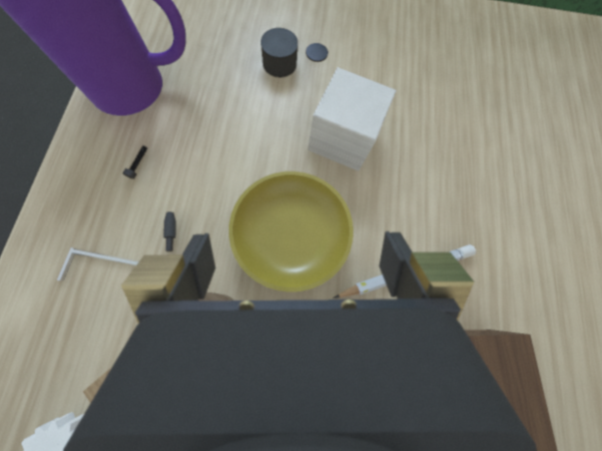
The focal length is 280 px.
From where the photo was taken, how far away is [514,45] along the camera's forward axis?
0.294m

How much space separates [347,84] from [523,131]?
0.184 metres

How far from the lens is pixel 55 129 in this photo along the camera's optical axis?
891mm

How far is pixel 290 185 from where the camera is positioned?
0.222 meters

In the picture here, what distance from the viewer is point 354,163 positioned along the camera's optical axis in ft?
0.765

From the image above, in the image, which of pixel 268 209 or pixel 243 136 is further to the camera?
pixel 243 136

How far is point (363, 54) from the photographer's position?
27.9 centimetres

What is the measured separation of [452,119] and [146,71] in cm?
27.4

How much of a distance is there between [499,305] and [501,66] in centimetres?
23.9

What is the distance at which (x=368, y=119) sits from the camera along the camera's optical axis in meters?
0.201

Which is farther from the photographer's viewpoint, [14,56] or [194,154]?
[14,56]

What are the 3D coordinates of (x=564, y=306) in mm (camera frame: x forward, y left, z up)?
(222, -205, -63)

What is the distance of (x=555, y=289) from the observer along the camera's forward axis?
0.740 feet

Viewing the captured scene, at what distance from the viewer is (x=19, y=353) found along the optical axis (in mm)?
189

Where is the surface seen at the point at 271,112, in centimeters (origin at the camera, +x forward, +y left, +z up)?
(25.4, 2.8, 10.4)

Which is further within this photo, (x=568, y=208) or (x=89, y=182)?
(x=568, y=208)

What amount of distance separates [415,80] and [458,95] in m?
0.044
